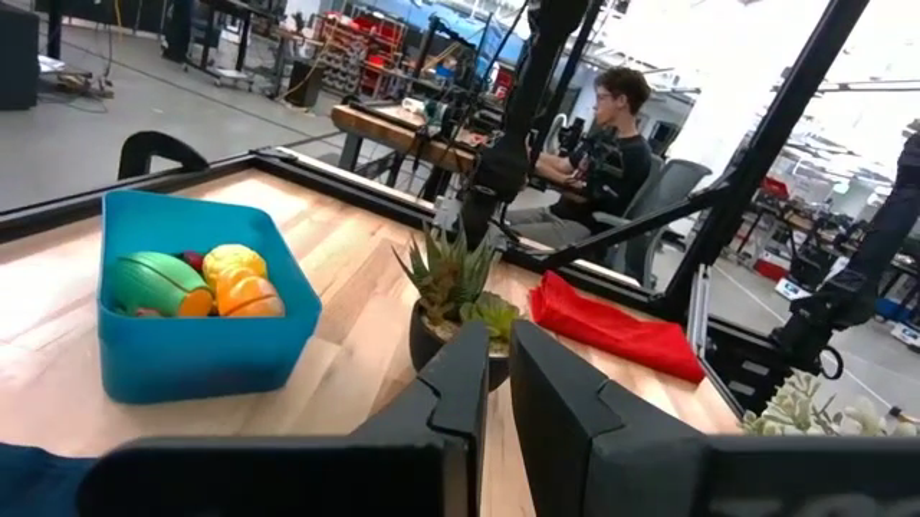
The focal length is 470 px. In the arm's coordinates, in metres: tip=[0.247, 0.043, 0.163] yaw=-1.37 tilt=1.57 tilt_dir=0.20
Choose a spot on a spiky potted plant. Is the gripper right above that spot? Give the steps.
Spiky potted plant: at (446, 272)
Spot straight below the gripper: below the image
Gap right in the image: about 0.006 m
Gap up in the image: about 0.262 m
Image right, in the arm's axes = (cos(yaw), sin(yaw)) = (cos(-1.37), sin(-1.37)) = (0.199, -0.980)
Image up, in the arm's axes = (-sin(yaw), cos(yaw)) = (0.980, 0.199)
Move = gap right * image right + gap up * image up = 0.006 * (0.199, -0.980) + 0.262 * (0.980, 0.199) = (0.258, 0.046) m
Goal = tip + move = (0.247, 0.043) + (0.258, 0.046) = (0.505, 0.089) m
Length of the move = sqrt(0.258^2 + 0.046^2) = 0.262 m
Lined up (within 0.02 m)? 0.262 >= 0.02, so no
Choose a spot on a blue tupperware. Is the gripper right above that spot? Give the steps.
Blue tupperware: at (174, 358)
Spot straight below the gripper: below the image
Gap right in the image: about -0.137 m
Gap up in the image: about 0.137 m
Image right, in the arm's axes = (cos(yaw), sin(yaw)) = (cos(-1.37), sin(-1.37)) = (0.199, -0.980)
Image up, in the arm's axes = (-sin(yaw), cos(yaw)) = (0.980, 0.199)
Move = gap right * image right + gap up * image up = -0.137 * (0.199, -0.980) + 0.137 * (0.980, 0.199) = (0.107, 0.162) m
Goal = tip + move = (0.247, 0.043) + (0.107, 0.162) = (0.354, 0.205) m
Length of the move = sqrt(0.107^2 + 0.162^2) = 0.194 m
Lined up (within 0.02 m)? 0.194 >= 0.02, so no
